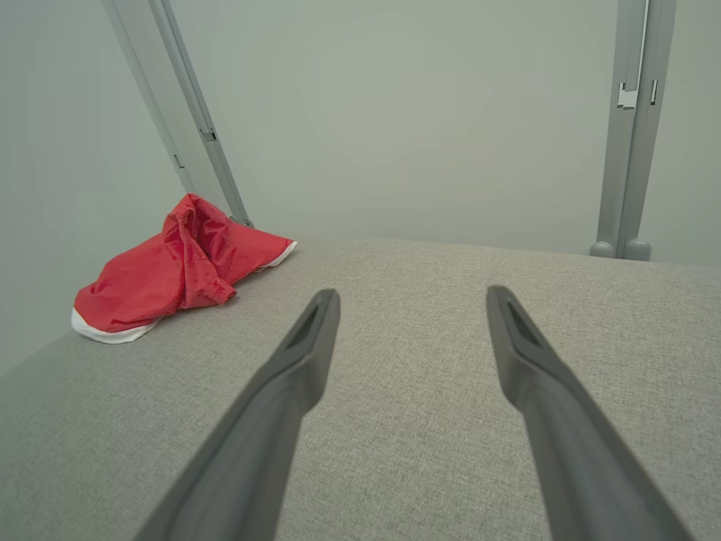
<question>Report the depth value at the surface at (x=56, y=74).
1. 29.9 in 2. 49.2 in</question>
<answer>1</answer>
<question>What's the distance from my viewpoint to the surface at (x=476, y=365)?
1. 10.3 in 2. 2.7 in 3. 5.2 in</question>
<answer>1</answer>
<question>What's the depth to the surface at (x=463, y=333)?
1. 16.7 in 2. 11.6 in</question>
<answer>2</answer>
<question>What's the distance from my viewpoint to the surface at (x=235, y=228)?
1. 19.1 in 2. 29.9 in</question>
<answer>1</answer>
